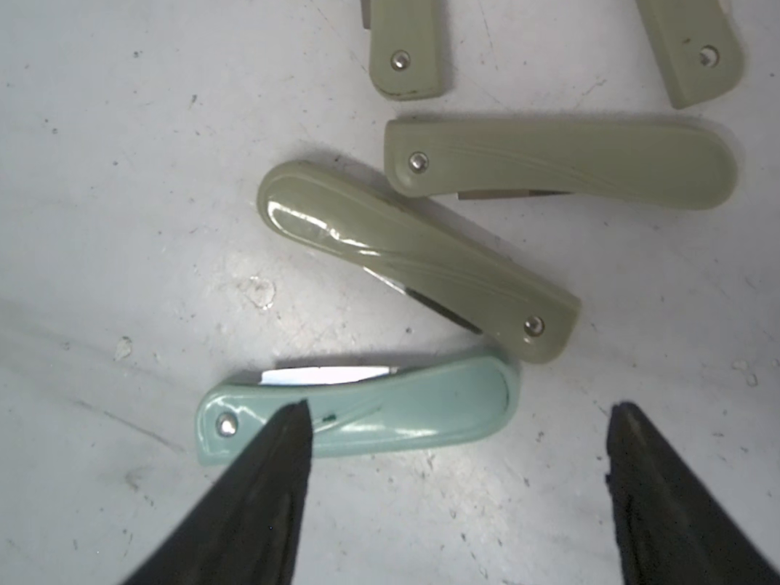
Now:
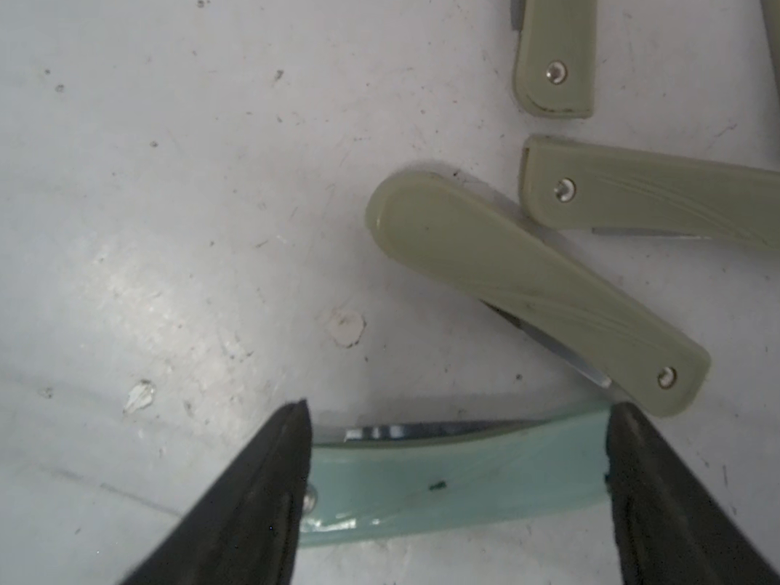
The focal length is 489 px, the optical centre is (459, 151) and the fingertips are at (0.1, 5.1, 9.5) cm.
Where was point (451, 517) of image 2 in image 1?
[343, 445]
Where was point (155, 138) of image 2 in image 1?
[115, 158]
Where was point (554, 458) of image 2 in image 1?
[433, 397]
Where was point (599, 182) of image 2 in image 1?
[452, 153]
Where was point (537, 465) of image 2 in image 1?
[418, 403]
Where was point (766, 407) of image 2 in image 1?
[667, 357]
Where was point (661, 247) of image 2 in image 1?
[536, 206]
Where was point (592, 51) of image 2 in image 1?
[446, 35]
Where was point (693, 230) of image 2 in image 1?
[552, 186]
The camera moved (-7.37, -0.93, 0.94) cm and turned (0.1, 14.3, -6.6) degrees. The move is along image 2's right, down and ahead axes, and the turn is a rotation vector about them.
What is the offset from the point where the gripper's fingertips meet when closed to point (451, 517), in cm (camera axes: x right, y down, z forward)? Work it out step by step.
Same point in image 1: (343, 445)
Lens distortion: small
Corrected for the turn = (343, 445) rotated by (-0.1, -14.3, 6.6) degrees = (164, 454)
Shift in x = 164 - 451 = -287 px
Pixels from centre = 164 - 459 = -295 px
Depth = (focal length × move right - pixels from centre × move ahead) / shift = (489 × (-7.37) - (-295) × 0.94) / (-287) = (-3603.93 - (-277.3)) / (-287) = -3326.63 / (-287) = 11.6 cm
Right of the camera ≈ -0.2 cm
Down from the camera ≈ 8.1 cm
Offset = (right, down, depth) - fingertips = (-0.2, 8.1, 11.6) - (0.1, 5.1, 9.5) = (-0.3, 3.0, 2.1) cm
Is that point where the fingertips would close? no
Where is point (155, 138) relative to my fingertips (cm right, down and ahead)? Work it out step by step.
Same point in image 1: (115, 158)
Lens distortion: small
Corrected for the turn = (115, 158) rotated by (-0.1, -14.3, 6.6) degrees = (-110, 103)
Shift in x = -110 - 155 = -265 px
Pixels from centre = -110 - 459 = -569 px
Depth = (focal length × move right - pixels from centre × move ahead) / shift = (489 × (-7.37) - (-569) × 0.94) / (-265) = (-3603.93 - (-534.86)) / (-265) = -3069.07 / (-265) = 11.6 cm
Right of the camera = (x - centre x) × depth / focal length = (155 - 459) × 11.6 / 489 = -7.2 cm
Down from the camera = (y - centre y) × depth / focal length = (138 - 151) × 11.6 / 489 = -0.3 cm
Offset = (right, down, depth) - fingertips = (-7.2, -0.3, 11.6) - (0.1, 5.1, 9.5) = (-7.3, -5.4, 2.1) cm
Is that point where the fingertips would close? no
